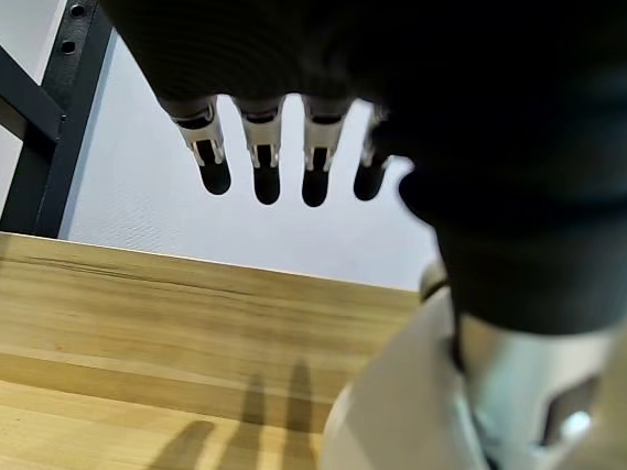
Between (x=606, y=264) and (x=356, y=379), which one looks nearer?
(x=606, y=264)

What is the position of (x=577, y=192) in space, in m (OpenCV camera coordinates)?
(0.028, -0.005, 0.036)

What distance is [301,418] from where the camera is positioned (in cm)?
16.0

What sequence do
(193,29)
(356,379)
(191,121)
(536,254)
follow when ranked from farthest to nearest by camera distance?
1. (191,121)
2. (356,379)
3. (193,29)
4. (536,254)

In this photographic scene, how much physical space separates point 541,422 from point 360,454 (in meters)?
0.04

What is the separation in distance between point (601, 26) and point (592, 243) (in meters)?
0.03

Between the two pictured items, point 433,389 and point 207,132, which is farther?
point 207,132

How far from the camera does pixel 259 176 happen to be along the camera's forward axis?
20.3 cm

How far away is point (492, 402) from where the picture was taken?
6.2 centimetres

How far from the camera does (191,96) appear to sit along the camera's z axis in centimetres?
8.4

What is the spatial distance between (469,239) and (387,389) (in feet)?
0.15

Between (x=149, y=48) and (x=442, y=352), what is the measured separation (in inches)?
3.27

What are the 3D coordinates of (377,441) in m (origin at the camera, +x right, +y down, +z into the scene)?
(0.013, 0.043, 0.070)

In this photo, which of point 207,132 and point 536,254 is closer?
point 536,254

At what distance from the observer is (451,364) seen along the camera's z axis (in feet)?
0.22

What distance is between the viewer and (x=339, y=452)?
7.5 cm

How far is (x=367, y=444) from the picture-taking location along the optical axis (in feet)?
0.23

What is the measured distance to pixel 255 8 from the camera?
50 mm

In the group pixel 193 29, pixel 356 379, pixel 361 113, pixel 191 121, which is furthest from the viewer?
pixel 361 113

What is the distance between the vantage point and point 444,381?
65 mm

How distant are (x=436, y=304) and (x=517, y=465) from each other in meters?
0.03

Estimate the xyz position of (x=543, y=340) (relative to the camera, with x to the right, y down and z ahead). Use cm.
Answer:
(3.8, 1.7, 5.5)
